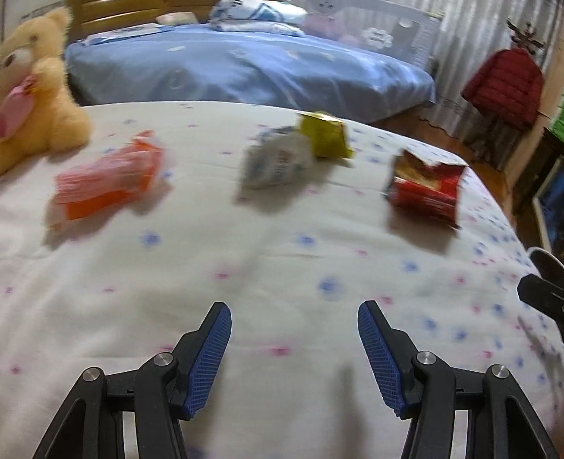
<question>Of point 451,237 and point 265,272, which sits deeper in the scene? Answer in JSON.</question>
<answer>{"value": "point 451,237"}</answer>
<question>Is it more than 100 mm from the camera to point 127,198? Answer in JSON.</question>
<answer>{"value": true}</answer>
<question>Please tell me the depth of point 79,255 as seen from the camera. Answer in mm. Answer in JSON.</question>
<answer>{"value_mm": 147}</answer>
